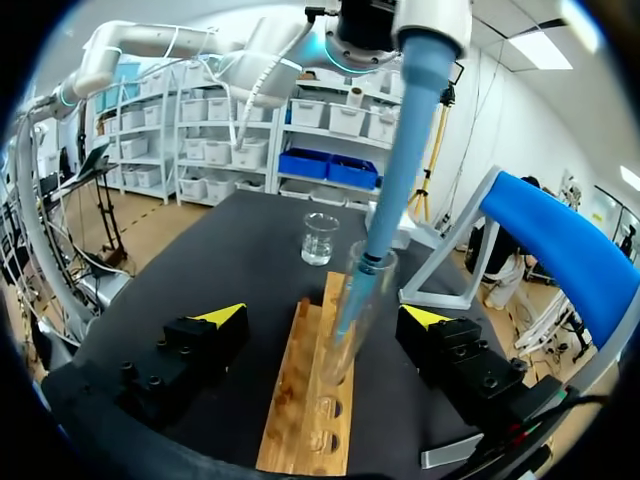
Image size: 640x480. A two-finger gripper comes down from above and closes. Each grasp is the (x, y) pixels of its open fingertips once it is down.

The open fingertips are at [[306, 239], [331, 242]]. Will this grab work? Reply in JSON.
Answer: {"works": false, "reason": "too_narrow"}

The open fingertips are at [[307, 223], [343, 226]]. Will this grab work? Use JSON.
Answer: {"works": false, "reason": "slips"}

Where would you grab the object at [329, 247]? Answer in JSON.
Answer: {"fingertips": [[297, 231], [341, 239]]}

